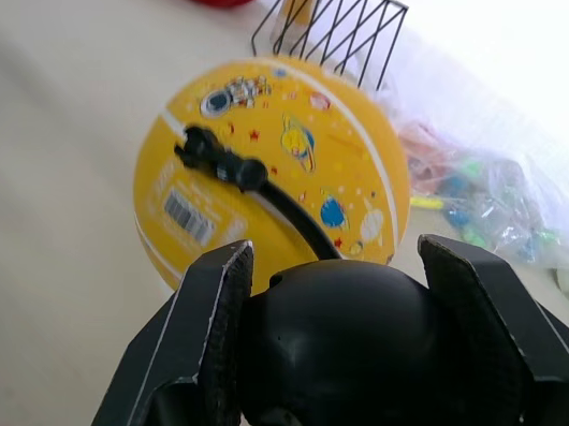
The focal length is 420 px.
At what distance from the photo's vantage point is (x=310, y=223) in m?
0.170

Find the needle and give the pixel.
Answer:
[215,160]

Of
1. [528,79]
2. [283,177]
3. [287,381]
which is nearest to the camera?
[287,381]

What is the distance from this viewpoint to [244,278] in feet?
0.293

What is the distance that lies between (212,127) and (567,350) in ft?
0.582

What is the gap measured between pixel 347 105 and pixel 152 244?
126 mm

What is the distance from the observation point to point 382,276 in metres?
0.079

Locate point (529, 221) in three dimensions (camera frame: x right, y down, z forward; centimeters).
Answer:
(30.1, 1.1, 50.5)

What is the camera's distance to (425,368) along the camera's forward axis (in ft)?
0.215

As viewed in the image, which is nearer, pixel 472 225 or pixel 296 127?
pixel 296 127

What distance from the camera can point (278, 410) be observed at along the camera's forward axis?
0.219ft

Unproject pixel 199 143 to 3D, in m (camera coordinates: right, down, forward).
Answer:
(-0.036, -0.029, 0.179)

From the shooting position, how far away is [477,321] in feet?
0.228

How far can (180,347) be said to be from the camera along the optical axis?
62 mm

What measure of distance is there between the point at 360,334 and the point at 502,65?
0.717 m

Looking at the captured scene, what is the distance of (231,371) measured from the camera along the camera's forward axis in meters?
0.073

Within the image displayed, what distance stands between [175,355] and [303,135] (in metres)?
0.155

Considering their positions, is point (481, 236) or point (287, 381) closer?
point (287, 381)
